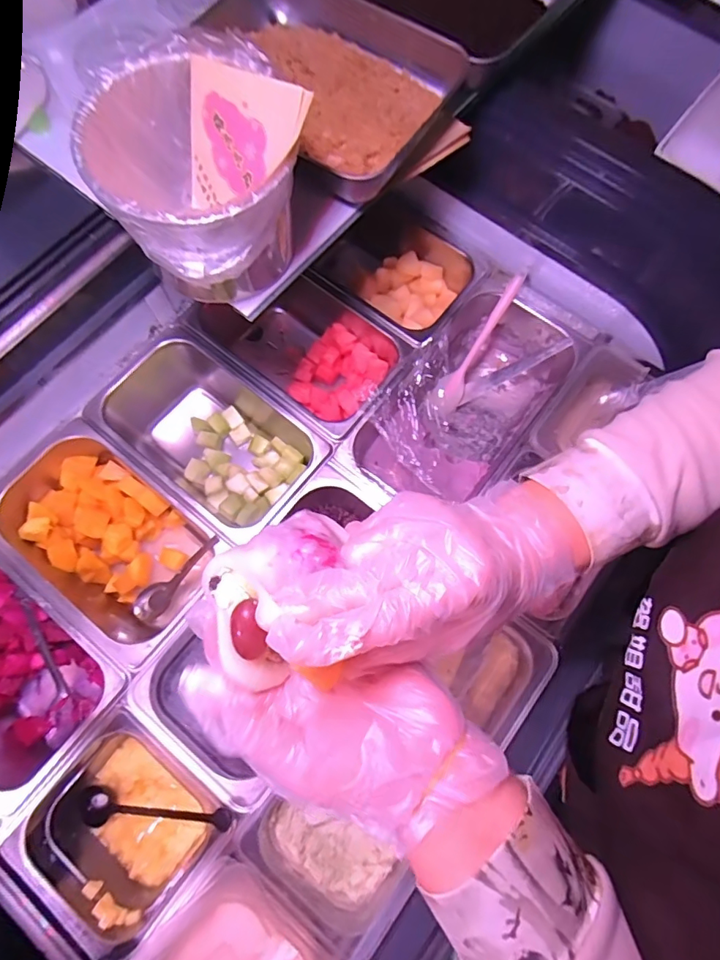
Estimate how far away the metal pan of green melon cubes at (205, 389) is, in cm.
60.6
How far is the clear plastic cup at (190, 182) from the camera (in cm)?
37.4
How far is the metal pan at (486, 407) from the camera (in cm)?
62.6
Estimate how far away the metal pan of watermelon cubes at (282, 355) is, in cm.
64.2
